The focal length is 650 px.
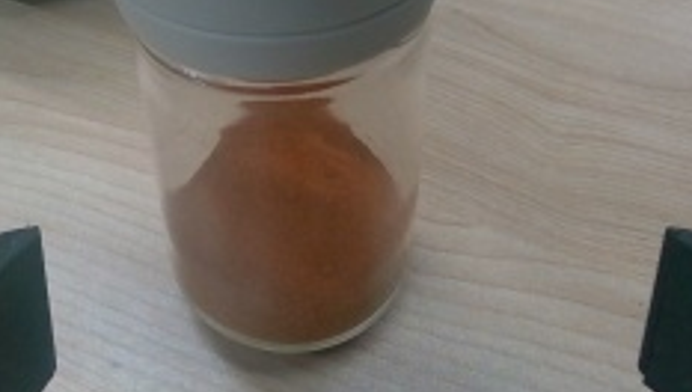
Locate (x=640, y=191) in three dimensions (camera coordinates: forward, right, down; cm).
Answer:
(19.3, 8.4, -0.1)

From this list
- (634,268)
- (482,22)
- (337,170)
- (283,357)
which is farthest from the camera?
(482,22)

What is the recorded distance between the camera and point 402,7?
0.084 metres

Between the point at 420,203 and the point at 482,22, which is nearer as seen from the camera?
the point at 420,203

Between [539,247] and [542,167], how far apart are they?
0.028 meters

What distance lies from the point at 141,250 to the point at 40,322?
0.090 meters

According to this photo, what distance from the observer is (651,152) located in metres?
0.202

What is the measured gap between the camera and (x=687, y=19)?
23.9 cm

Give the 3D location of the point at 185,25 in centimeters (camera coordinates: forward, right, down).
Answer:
(7.8, -2.0, -2.1)

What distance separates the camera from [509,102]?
0.212 m

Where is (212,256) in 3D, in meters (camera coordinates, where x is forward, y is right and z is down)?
(0.128, -0.027, 0.012)

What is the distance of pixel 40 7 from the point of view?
0.230m

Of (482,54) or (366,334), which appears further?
(482,54)

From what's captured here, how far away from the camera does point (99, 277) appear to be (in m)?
0.168

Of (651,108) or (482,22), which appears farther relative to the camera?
(482,22)

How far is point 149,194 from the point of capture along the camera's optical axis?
0.604 feet

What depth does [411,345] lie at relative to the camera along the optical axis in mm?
162

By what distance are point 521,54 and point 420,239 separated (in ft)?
0.275

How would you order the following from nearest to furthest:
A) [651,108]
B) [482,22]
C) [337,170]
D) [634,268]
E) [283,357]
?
[337,170] → [283,357] → [634,268] → [651,108] → [482,22]

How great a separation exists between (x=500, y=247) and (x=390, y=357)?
45 mm

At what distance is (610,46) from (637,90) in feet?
0.070

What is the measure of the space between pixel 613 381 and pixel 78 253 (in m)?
0.140

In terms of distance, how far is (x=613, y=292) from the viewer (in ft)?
0.570
